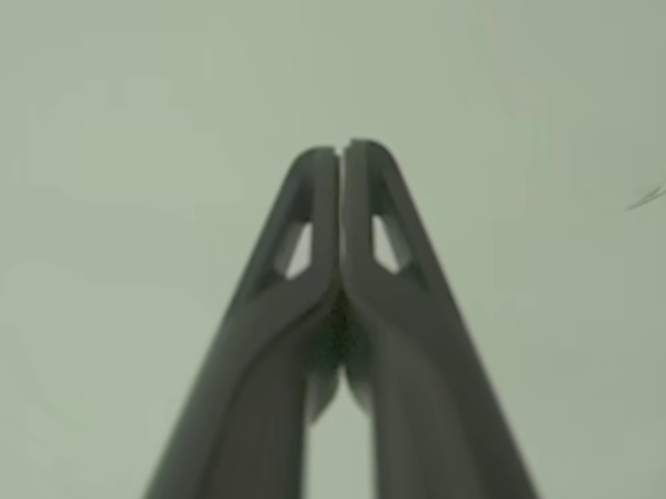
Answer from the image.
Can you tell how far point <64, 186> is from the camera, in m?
0.567 m.

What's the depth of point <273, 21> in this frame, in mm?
526 mm.

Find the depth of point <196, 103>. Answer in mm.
547 mm.

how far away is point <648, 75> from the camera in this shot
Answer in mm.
599 mm.

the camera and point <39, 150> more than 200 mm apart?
Yes.

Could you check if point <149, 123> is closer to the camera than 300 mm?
No.

